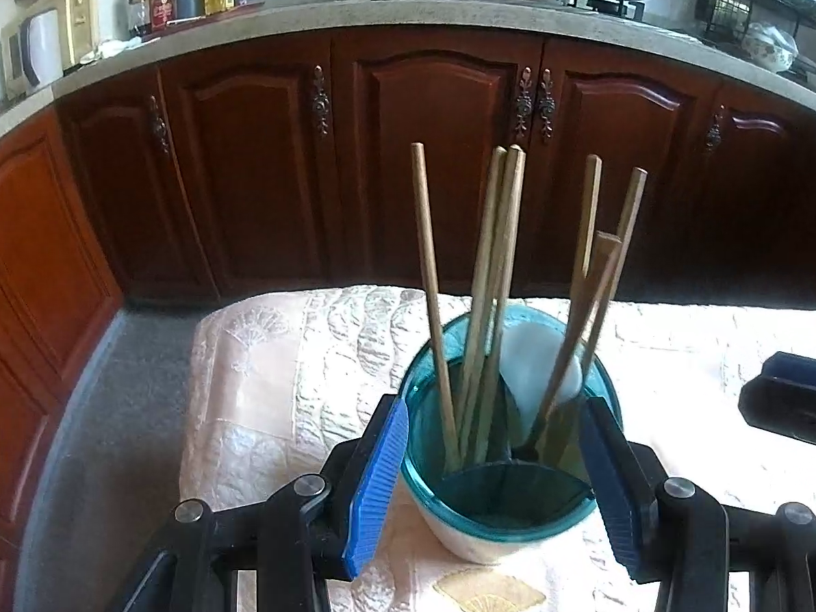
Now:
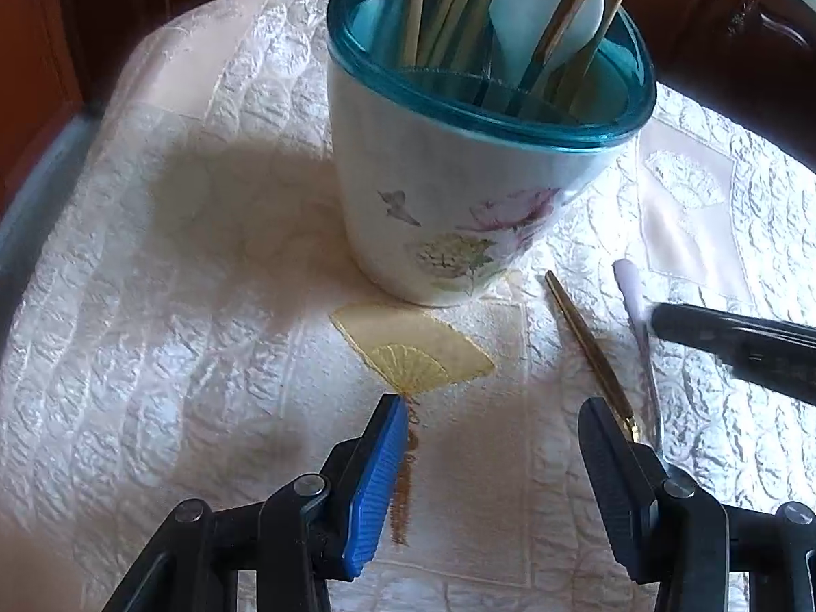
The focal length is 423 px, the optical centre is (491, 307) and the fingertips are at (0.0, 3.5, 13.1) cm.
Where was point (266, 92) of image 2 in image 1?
[337, 412]
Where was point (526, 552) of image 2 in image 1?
out of view
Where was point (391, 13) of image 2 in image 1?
[427, 397]
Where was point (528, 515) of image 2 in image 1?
out of view
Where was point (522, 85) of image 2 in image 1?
[531, 437]
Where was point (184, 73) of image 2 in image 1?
[261, 395]
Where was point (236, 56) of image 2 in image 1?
[300, 378]
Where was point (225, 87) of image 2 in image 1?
[301, 411]
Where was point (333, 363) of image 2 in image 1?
out of view
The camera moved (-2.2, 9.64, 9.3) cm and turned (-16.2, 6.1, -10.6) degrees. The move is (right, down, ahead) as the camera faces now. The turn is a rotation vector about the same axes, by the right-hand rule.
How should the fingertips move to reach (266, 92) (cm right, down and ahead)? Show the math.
In image 1: (337, 412)
Lens distortion: too large to triangulate
Depth ≈ 19.9 cm
Right of the camera ≈ -13.2 cm
Down from the camera ≈ -12.7 cm
From the fingertips = (right, down, depth) − fingertips = (-13.2, -12.7, 19.9) − (0.0, 3.5, 13.1) = (-13.2, -16.2, 6.8) cm
Between the fingers? no
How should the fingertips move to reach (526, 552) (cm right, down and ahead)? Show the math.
In image 1: out of view, so can't triangulate
Depth ≈ 15.0 cm
Right of the camera ≈ 1.4 cm
Down from the camera ≈ 9.9 cm
From the fingertips = (right, down, depth) − fingertips = (1.4, 9.9, 15.0) − (0.0, 3.5, 13.1) = (1.4, 6.4, 1.9) cm
Between the fingers? no
